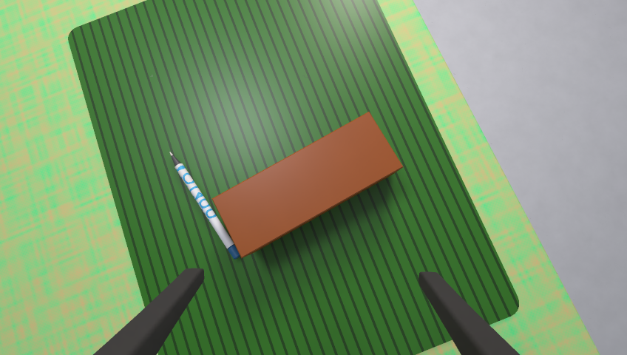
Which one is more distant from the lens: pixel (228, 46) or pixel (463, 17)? That's pixel (463, 17).
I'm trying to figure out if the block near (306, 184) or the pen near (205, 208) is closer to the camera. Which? I'd say the block.
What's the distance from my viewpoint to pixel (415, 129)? Close to 26.1 centimeters.
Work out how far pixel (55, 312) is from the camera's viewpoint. Approximately 25.3 centimeters.
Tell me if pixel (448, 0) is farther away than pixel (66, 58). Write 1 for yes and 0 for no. 1
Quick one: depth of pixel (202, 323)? That's 24.6 centimeters.
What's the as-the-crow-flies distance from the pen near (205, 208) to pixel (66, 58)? About 20.4 centimeters apart.
